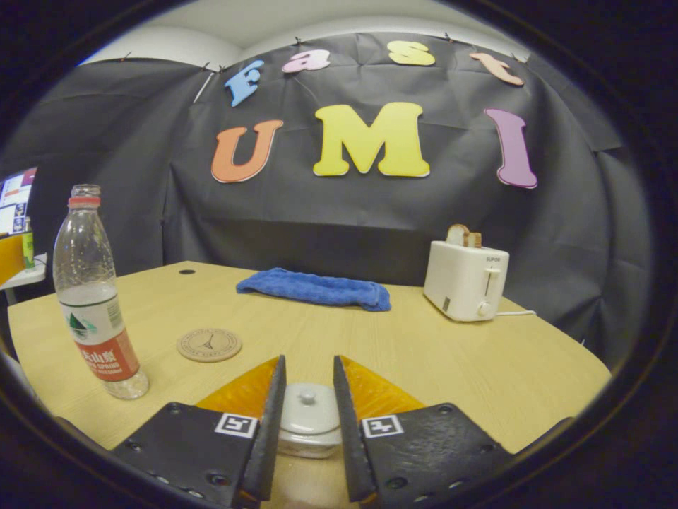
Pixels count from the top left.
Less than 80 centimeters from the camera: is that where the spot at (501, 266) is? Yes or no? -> yes
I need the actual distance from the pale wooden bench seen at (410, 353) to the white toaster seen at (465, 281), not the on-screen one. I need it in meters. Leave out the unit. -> 0.199
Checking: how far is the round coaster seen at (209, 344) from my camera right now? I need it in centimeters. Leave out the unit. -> 23.7
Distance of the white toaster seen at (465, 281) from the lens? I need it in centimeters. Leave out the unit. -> 38.0
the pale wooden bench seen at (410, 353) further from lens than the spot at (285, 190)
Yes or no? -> no
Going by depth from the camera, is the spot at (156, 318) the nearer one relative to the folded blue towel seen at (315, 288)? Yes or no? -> yes
